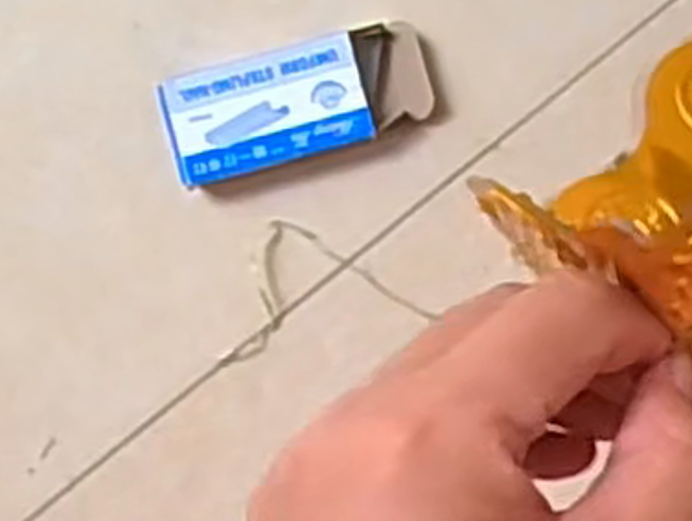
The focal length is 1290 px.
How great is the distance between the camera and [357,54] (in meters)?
0.454

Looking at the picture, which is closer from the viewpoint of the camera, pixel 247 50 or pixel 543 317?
pixel 543 317

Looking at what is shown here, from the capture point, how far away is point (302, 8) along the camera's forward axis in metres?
0.465

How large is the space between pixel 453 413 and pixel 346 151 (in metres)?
0.239

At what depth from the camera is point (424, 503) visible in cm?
23.0

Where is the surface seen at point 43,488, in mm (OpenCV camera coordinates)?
(-110, 83, 472)

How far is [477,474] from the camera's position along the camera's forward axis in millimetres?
230

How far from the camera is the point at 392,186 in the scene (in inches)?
18.26

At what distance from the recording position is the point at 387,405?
24.1 cm

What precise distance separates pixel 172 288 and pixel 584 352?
0.250 metres

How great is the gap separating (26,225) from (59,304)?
0.031 m

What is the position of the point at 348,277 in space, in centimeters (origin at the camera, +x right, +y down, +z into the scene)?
(0.1, 0.6, 46.5)

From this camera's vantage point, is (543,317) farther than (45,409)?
No

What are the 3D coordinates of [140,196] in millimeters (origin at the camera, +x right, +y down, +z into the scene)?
(-75, -23, 470)

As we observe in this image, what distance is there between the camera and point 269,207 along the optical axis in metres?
0.466

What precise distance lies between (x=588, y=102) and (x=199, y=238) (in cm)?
14.9

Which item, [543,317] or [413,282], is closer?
[543,317]

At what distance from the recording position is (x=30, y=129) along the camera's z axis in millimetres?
470

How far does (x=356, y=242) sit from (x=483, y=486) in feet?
0.787

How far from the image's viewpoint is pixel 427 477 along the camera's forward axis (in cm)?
23.0

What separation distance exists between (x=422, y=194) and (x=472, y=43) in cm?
5.7
